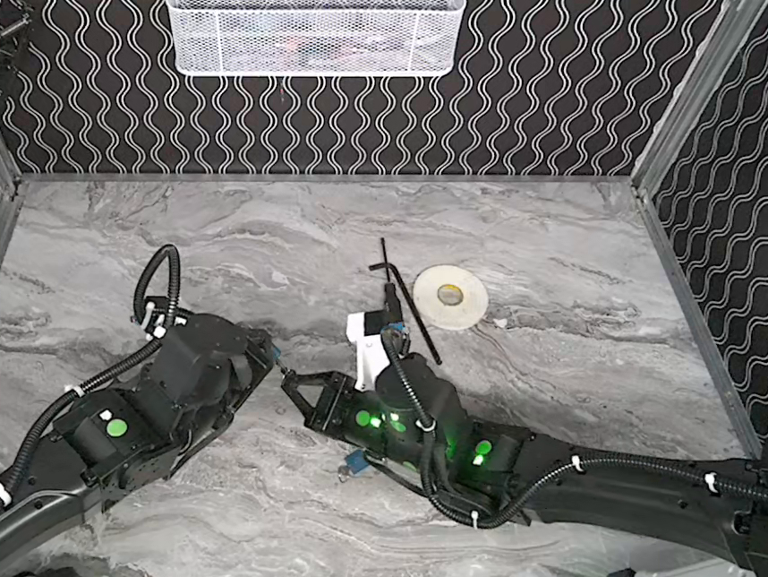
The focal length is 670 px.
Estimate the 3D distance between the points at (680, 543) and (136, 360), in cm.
44.4
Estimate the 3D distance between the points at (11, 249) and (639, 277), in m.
1.044
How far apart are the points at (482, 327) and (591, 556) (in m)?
0.338
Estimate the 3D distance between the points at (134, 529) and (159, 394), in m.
0.376
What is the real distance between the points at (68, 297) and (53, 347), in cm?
8.9
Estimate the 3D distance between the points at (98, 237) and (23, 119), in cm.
24.9
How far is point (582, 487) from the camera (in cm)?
53.8
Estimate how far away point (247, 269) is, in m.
1.100
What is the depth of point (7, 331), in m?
1.025
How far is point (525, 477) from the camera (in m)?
0.570
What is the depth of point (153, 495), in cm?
86.8
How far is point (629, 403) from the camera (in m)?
0.951
